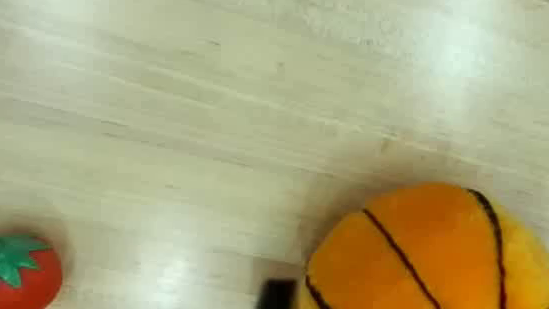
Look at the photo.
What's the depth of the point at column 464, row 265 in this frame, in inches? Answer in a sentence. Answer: Relative to the camera, the point at column 464, row 265 sits at a depth of 13.3 in.
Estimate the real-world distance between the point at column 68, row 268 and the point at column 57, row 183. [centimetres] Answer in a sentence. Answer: The straight-line distance between the point at column 68, row 268 and the point at column 57, row 183 is 5.2 cm.
